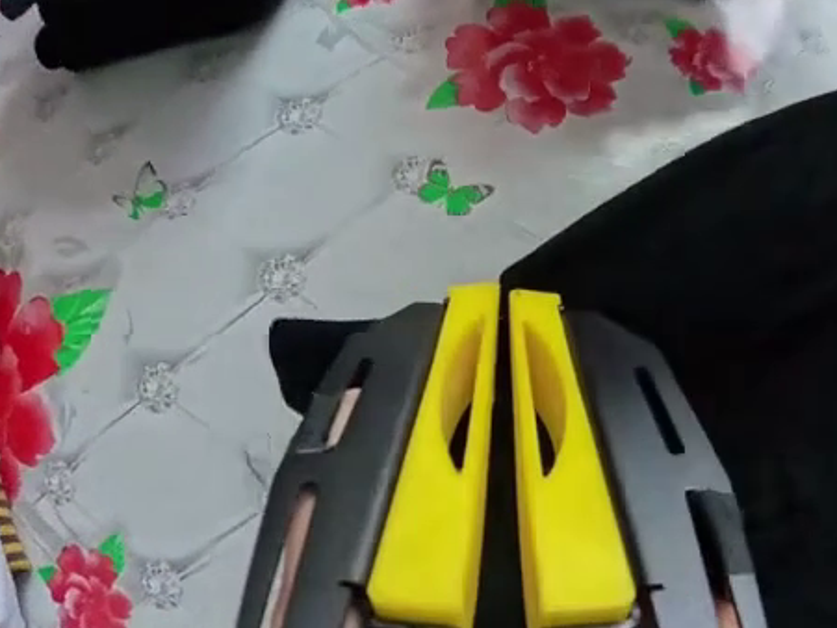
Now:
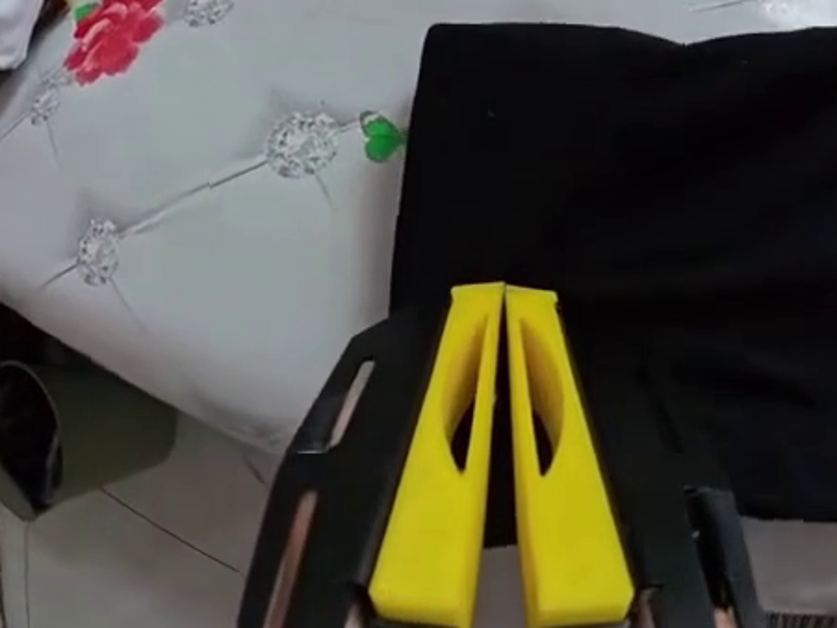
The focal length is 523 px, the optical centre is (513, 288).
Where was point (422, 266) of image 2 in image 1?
out of view
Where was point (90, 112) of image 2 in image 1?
out of view
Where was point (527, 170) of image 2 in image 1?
out of view
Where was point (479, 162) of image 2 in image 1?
out of view
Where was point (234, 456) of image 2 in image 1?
out of view
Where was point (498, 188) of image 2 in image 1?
out of view
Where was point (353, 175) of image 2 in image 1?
out of view
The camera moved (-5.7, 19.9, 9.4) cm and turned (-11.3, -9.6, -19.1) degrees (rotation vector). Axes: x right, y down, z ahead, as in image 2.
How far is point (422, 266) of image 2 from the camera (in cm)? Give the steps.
Same point in image 1: out of view, so can't triangulate
Depth: about 18.9 cm
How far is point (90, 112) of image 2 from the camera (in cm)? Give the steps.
Same point in image 1: out of view, so can't triangulate
Depth: about 20.6 cm
